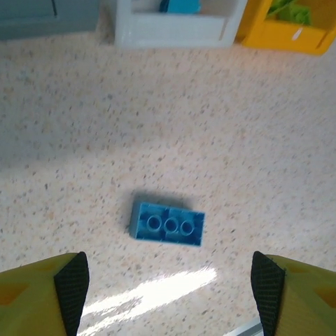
> distance camera the table near (293, 140)
I need it in metres.
0.335
> Give me the range from the camera to the spot at (328, 213). I need it in metres.
0.349
> Work out how much farther the spot at (316, 146) lies from the camera than the spot at (127, 155) does. I need it in metres.
0.099
> Find the difference in distance from the camera, the spot at (327, 191) versus the spot at (119, 173). I need it in metres.
0.104
> Looking at this photo, what's the depth of the spot at (113, 107)? I need it in metres.
0.250
> Give an estimate of the distance between the spot at (113, 107) and the table near (293, 140). I need it in metres.
0.222
